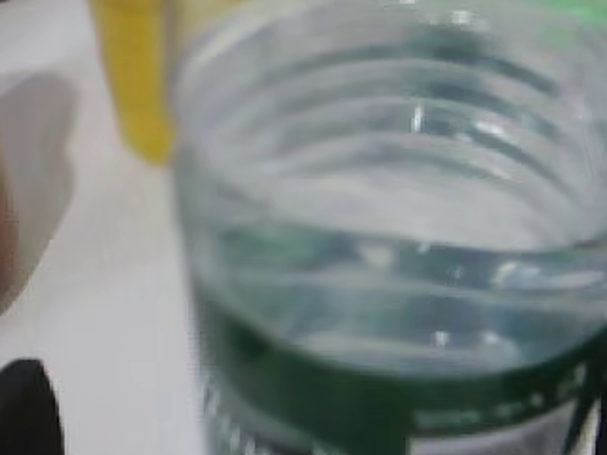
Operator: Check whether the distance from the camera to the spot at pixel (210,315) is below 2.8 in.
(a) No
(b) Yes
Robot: (a) No
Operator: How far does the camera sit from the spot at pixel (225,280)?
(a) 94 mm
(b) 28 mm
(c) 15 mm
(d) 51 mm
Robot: (a) 94 mm
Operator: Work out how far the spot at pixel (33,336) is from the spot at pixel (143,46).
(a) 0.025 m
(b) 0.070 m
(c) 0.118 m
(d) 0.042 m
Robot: (b) 0.070 m
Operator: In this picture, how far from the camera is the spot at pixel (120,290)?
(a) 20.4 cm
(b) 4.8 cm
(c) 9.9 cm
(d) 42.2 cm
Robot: (a) 20.4 cm
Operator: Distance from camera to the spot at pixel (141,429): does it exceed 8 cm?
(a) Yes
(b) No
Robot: (a) Yes
